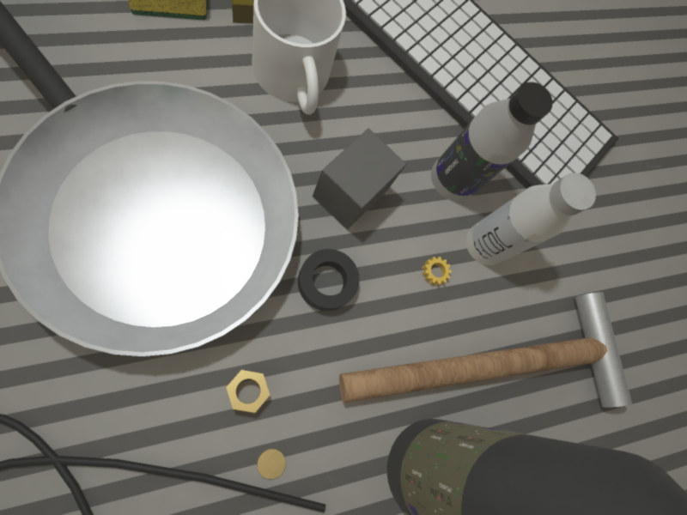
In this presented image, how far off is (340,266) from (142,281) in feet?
0.575

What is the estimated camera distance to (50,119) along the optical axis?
1.343 ft

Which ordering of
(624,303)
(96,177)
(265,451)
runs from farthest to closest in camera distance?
(624,303)
(96,177)
(265,451)

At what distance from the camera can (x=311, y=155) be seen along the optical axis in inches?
19.50

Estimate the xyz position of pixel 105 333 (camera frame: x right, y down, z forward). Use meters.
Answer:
(-0.191, 0.061, 0.392)

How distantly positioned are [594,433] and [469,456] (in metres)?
0.246

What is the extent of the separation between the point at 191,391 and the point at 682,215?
57.0 cm

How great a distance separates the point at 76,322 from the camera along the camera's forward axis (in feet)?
1.276

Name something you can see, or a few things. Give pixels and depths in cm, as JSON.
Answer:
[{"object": "coin", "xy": [271, 463], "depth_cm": 41.5}, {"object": "bottle", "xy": [529, 219], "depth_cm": 40.2}, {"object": "keyboard", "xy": [482, 75], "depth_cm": 54.4}, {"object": "box", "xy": [357, 178], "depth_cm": 42.8}]

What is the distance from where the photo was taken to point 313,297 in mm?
440

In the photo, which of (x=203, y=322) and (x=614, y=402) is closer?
(x=203, y=322)

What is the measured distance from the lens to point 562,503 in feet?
0.706

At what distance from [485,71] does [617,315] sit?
300 millimetres

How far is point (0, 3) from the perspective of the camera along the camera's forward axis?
16.16 inches

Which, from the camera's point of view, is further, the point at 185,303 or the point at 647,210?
the point at 647,210

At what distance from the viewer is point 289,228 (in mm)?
430

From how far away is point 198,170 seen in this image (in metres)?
0.464

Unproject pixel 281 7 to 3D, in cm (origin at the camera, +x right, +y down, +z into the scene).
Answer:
(-6.1, -24.5, 48.0)
